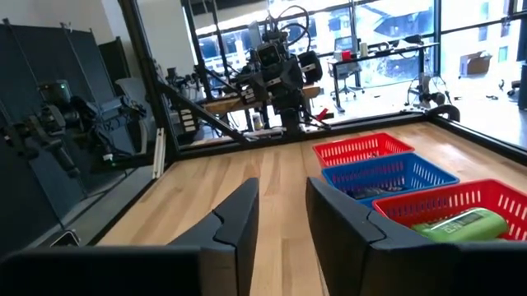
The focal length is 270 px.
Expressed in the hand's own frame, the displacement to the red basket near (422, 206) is 18.4 centimetres right, 12.6 centimetres down and 18.5 centimetres forward.
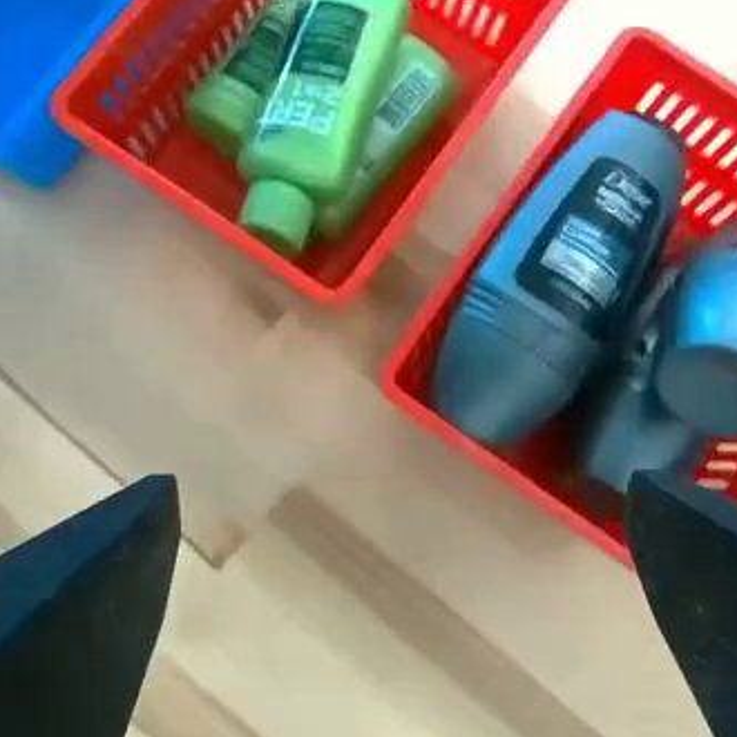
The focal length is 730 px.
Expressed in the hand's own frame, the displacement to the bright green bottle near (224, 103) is 5.8 centimetres left, 6.2 centimetres up and 18.3 centimetres forward.
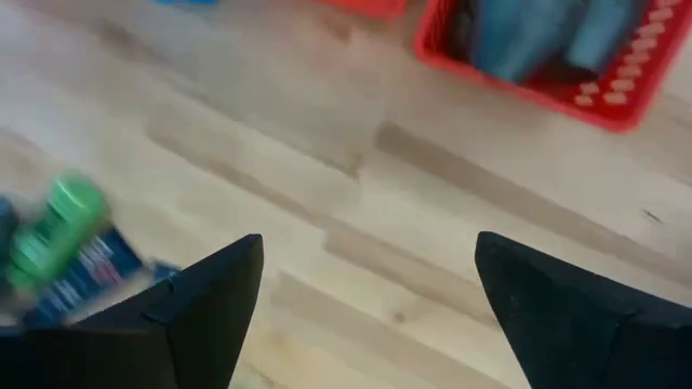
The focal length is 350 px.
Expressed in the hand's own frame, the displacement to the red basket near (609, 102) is 12.7 centimetres right, 3.7 centimetres up and 9.3 centimetres forward.
